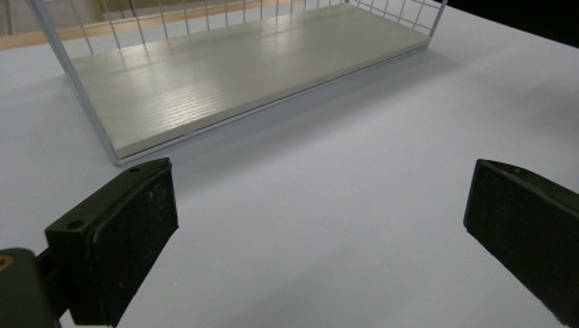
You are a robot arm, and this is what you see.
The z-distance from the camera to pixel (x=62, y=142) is 23cm.
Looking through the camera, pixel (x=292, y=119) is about 27cm away.
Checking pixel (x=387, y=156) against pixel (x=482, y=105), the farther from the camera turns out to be pixel (x=482, y=105).
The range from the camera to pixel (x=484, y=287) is 17cm.
